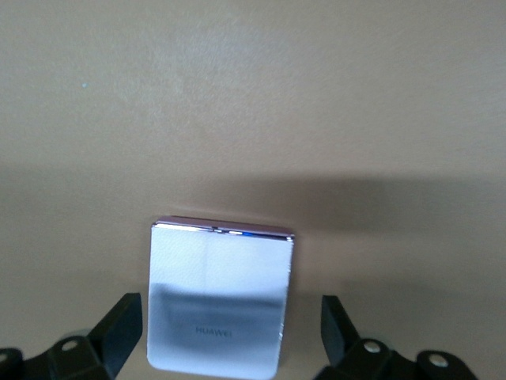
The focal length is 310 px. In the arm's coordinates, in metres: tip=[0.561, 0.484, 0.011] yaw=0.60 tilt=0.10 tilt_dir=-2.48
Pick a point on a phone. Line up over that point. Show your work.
Phone: pixel (218, 297)
Where the gripper would land: (235, 301)
Gap right in the picture ≈ -0.009 m
Gap up in the picture ≈ 0.003 m
Picture right, in the arm's axes = (cos(yaw), sin(yaw)) = (cos(0.60), sin(0.60)) = (0.825, 0.565)
Picture up, in the arm's axes = (-sin(yaw), cos(yaw)) = (-0.565, 0.825)
Move = gap right × picture right + gap up × picture up = -0.009 × (0.825, 0.565) + 0.003 × (-0.565, 0.825) = (-0.009, -0.003) m
Goal = tip + move = (0.561, 0.484) + (-0.009, -0.003) = (0.552, 0.481) m
Length of the move = √((-0.009)² + (-0.003)²) = 0.009 m
Lined up already (within 0.02 m)? 0.009 < 0.02, so yes
